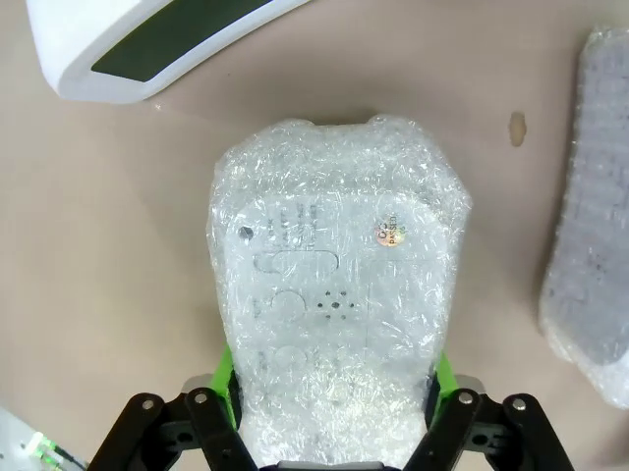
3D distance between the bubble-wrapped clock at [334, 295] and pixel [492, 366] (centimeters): 13.4
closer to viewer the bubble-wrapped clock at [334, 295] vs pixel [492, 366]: bubble-wrapped clock at [334, 295]
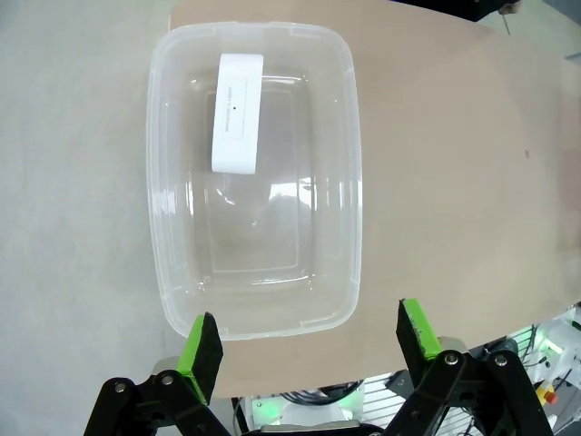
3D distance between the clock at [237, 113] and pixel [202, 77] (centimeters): 10.4
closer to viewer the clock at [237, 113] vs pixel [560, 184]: clock at [237, 113]
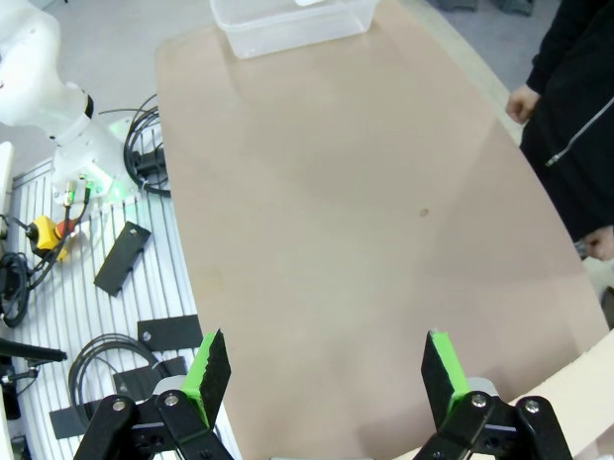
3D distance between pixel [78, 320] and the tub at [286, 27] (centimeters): 70.5
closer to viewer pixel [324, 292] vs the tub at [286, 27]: pixel [324, 292]
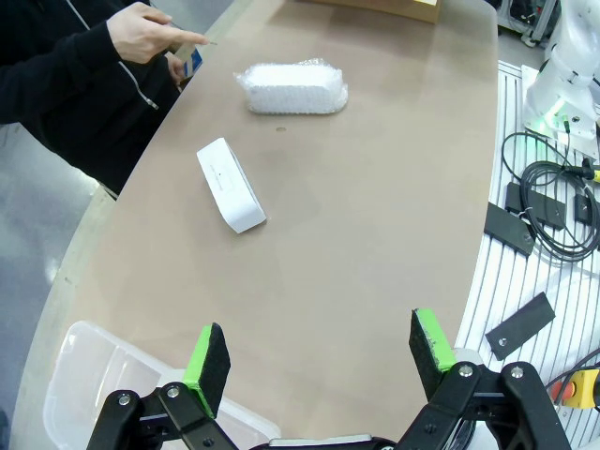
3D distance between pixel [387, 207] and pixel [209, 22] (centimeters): 236.4
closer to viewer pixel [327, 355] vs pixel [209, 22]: pixel [327, 355]
